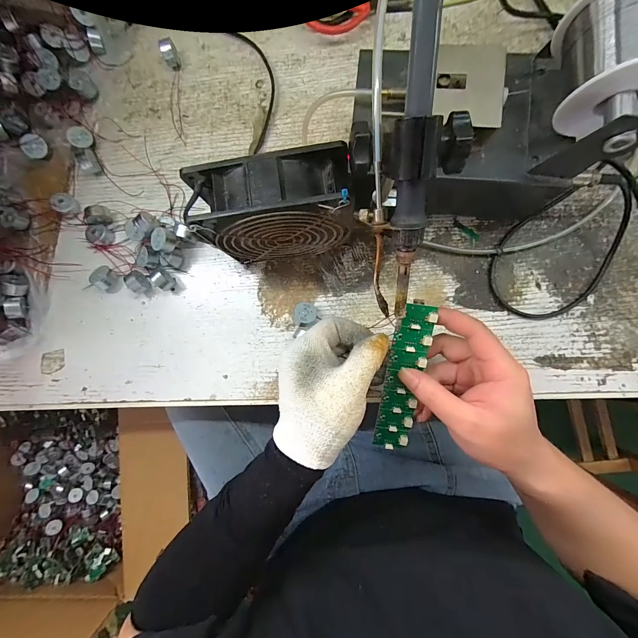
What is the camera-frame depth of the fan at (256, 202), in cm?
25.8
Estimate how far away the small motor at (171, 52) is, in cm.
33.6
